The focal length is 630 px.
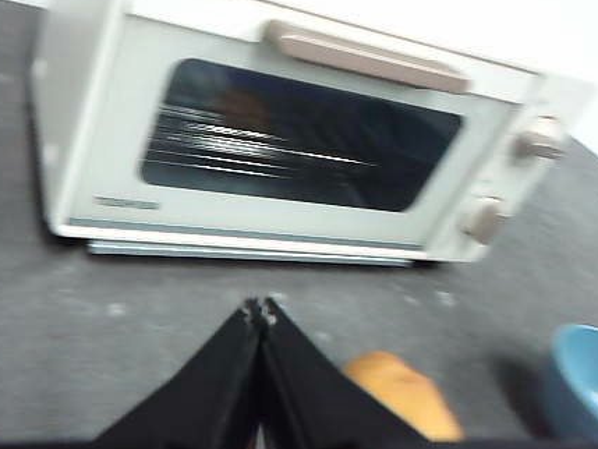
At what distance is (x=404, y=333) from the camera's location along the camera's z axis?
1.624ft

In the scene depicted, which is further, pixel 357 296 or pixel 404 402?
pixel 357 296

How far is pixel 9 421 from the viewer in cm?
30.7

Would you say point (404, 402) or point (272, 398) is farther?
point (404, 402)

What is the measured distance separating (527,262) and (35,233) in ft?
1.618

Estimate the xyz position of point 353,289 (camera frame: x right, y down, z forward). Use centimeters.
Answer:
(4.3, 5.2, 51.3)

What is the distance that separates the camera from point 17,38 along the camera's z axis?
62.8cm

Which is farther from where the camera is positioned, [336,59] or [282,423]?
[336,59]

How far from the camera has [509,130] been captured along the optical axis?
1.550 ft

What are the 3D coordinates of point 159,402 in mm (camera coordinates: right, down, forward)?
(-19, 25, 89)

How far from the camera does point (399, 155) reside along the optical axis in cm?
45.7

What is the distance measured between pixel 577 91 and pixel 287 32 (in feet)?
0.827

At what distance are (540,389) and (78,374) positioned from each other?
0.323 metres

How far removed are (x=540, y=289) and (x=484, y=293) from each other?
0.083m

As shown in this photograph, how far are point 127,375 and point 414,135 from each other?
24.9 centimetres

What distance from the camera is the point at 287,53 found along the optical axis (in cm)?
33.0

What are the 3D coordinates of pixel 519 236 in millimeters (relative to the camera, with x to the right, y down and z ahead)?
(245, 13, 728)

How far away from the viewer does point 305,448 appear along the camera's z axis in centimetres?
7.8

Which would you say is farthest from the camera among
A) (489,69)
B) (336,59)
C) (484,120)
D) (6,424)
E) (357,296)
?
(357,296)

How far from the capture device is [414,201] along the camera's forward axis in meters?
0.497

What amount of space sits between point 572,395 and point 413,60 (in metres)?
0.243

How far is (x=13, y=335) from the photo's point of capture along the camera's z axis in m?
0.346

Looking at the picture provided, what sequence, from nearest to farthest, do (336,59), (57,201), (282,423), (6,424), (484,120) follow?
(282,423)
(6,424)
(336,59)
(57,201)
(484,120)
